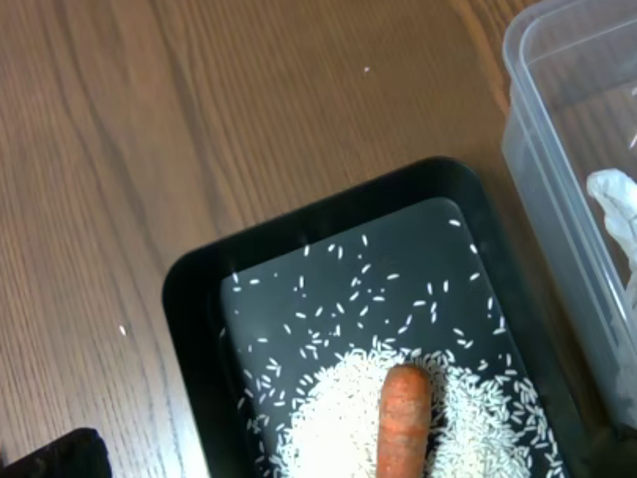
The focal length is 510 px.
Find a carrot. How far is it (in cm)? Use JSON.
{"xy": [406, 400], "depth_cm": 26.5}
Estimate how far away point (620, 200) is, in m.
0.276
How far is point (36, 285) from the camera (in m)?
0.343
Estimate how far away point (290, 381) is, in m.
0.304
